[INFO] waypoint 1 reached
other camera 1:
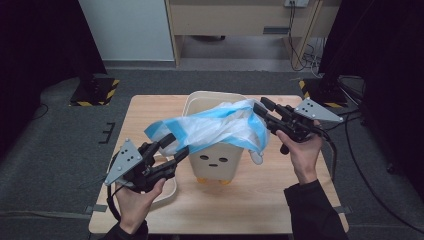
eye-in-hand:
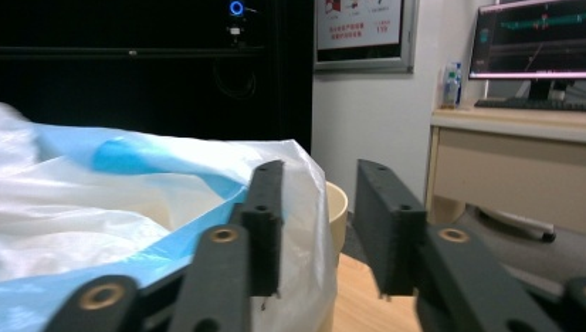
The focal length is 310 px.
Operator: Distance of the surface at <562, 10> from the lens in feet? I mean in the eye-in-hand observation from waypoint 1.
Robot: 4.2
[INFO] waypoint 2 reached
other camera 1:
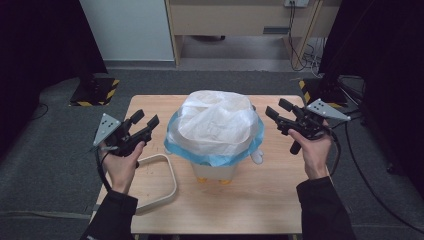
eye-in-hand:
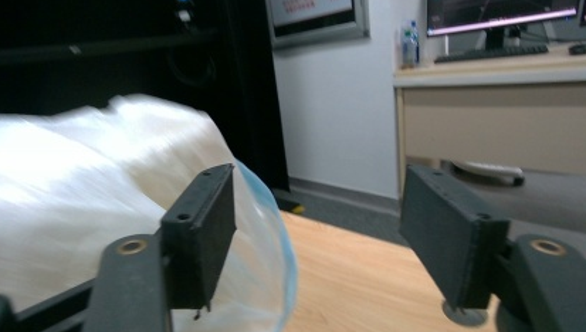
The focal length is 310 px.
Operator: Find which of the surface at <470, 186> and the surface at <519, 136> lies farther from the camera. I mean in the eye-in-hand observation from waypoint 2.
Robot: surface at <470, 186>
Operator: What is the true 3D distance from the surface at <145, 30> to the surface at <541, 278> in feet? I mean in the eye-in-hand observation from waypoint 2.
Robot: 5.1
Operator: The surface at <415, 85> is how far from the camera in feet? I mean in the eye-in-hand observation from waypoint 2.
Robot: 4.4
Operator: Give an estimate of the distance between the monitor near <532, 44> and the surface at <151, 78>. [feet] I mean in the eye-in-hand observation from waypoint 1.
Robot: 5.5
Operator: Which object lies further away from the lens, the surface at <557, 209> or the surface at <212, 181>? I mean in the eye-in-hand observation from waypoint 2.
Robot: surface at <557, 209>
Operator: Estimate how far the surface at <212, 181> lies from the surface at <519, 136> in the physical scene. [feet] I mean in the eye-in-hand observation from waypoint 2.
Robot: 4.7
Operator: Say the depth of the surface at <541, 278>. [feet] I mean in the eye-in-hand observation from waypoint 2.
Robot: 0.2
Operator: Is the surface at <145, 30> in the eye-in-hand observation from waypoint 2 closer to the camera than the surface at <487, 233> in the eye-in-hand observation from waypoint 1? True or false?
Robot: true
